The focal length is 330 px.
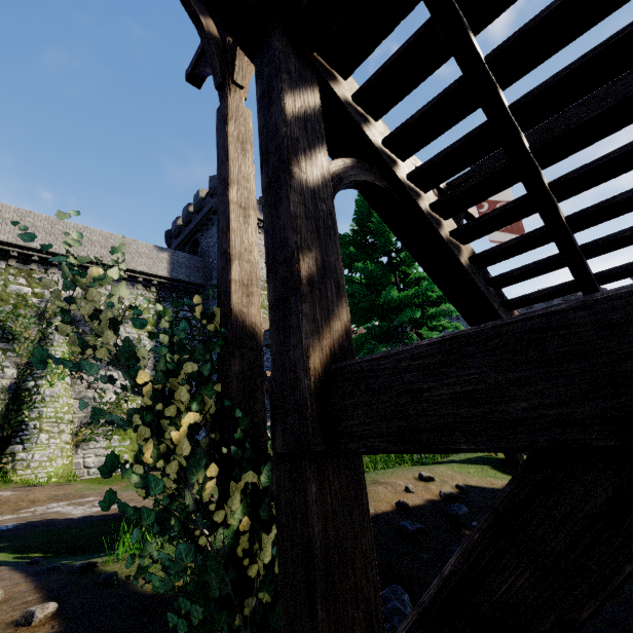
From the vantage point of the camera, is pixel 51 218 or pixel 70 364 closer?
pixel 70 364

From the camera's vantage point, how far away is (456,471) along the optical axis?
577cm

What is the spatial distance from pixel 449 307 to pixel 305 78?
7397mm

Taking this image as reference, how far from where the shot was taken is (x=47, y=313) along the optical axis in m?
19.9

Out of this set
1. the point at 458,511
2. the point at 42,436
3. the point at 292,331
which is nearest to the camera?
the point at 292,331

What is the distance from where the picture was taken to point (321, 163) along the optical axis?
2.12 meters

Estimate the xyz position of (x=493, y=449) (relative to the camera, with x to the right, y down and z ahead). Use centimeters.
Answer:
(54, 40, 101)

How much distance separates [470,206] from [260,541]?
3.32 m

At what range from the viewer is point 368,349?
9.67 m

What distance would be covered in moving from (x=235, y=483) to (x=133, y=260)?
2613 cm

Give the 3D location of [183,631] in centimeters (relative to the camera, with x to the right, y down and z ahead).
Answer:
(-88, 207, 217)

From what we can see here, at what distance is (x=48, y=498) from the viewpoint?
13.3m

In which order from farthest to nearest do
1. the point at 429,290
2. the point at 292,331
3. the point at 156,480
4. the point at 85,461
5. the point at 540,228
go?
the point at 85,461 > the point at 429,290 > the point at 540,228 > the point at 156,480 > the point at 292,331

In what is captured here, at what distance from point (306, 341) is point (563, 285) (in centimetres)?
322

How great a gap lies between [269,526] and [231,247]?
2.40 metres

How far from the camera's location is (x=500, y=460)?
666 cm

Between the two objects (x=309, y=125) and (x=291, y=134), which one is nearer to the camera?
(x=291, y=134)

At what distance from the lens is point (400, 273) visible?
1228 cm

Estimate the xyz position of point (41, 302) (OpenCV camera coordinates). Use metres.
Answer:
(-16.93, -0.87, 20.17)

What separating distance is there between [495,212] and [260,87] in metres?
2.26

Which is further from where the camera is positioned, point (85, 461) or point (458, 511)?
point (85, 461)

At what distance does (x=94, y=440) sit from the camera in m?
19.8

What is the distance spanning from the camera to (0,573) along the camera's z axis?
4283 mm
